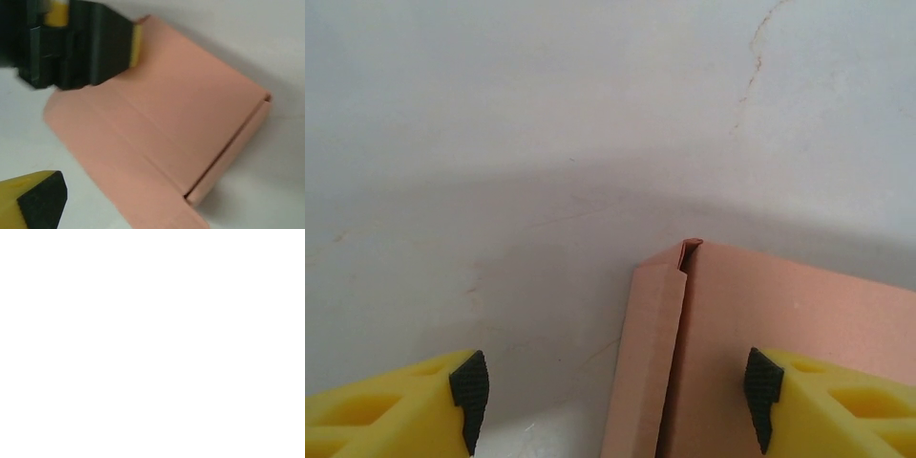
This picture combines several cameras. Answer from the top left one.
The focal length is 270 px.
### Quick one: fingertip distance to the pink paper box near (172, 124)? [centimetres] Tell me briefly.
Estimated at 11.4 centimetres.

